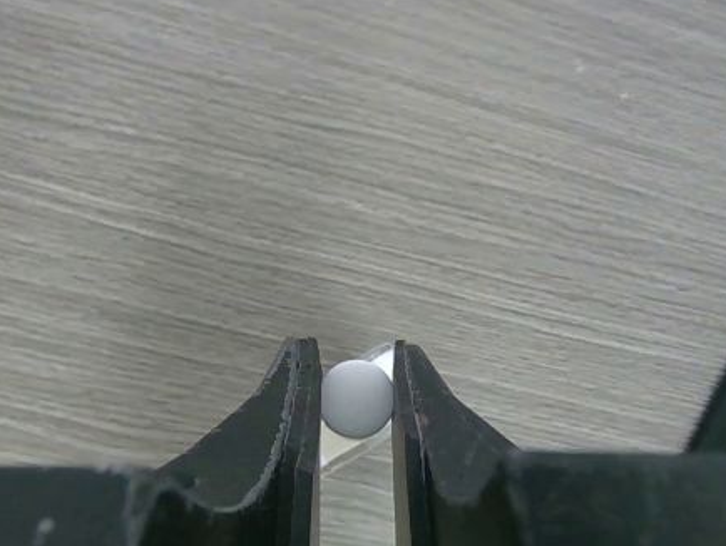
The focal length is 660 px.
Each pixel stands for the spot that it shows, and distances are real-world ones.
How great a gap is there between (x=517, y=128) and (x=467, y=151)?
2.3 cm

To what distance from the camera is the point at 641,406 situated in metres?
0.237

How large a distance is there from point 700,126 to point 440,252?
0.126 metres

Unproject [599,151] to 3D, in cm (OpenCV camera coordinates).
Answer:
(9.2, -4.7, 25.3)

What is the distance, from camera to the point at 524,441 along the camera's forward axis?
0.741 feet

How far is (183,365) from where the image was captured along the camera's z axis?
8.19 inches

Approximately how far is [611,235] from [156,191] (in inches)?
6.51

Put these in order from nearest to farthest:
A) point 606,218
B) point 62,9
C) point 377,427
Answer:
point 377,427
point 62,9
point 606,218

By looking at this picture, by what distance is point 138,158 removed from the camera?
0.714ft

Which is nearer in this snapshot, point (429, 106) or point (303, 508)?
point (303, 508)

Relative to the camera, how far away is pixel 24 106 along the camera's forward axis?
8.39 inches

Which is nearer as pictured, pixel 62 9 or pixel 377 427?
pixel 377 427

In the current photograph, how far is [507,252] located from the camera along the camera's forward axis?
0.238 m

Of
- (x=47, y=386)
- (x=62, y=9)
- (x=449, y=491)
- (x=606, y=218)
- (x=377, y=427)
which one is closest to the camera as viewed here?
(x=449, y=491)

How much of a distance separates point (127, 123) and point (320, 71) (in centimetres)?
6.9

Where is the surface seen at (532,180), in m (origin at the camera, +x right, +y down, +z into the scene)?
(0.063, -0.035, 0.245)

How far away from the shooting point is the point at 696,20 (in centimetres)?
27.4

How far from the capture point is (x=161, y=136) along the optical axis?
0.723 feet

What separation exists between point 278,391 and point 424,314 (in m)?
0.121

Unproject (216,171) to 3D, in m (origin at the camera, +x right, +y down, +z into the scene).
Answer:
(-0.049, -0.034, 0.222)

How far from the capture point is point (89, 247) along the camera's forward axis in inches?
8.24

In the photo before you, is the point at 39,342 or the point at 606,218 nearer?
the point at 39,342

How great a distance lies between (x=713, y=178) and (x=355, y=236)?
15.0 cm
